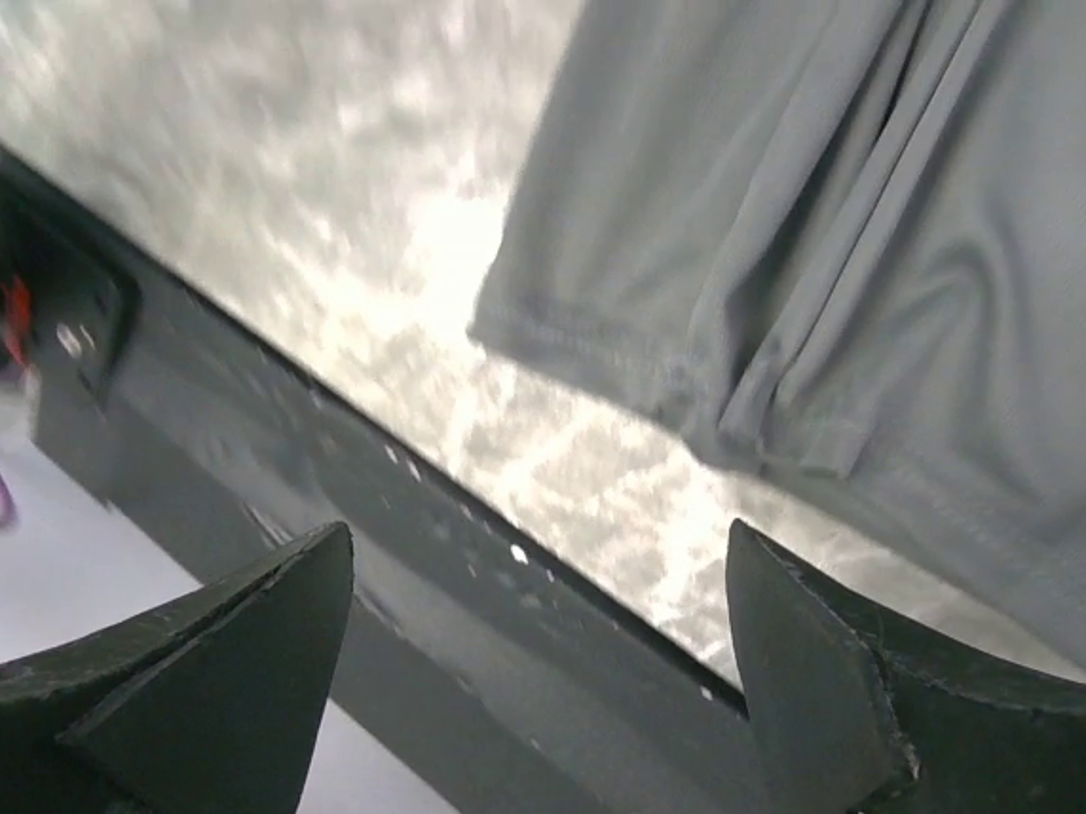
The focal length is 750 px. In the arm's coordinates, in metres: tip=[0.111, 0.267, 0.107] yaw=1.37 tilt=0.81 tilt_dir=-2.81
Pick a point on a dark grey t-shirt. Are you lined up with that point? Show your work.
Dark grey t-shirt: at (832, 236)
Going straight down, the gripper lands at: (691, 456)
Error right in the picture ≈ 0.039 m
Error up in the picture ≈ 0.065 m
Picture right, in the arm's axes = (cos(yaw), sin(yaw)) = (cos(1.37), sin(1.37)) = (0.199, 0.980)
Picture up, in the arm's axes = (-sin(yaw), cos(yaw)) = (-0.980, 0.199)
Move = error right * picture right + error up * picture up = 0.039 * (0.199, 0.980) + 0.065 * (-0.980, 0.199) = (-0.056, 0.051) m
Target = tip + move = (0.111, 0.267) + (-0.056, 0.051) = (0.055, 0.318) m
Distance to move = sqrt((-0.056)^2 + 0.051^2) = 0.076 m
Lined up (within 0.02 m)? 0.076 >= 0.02, so no
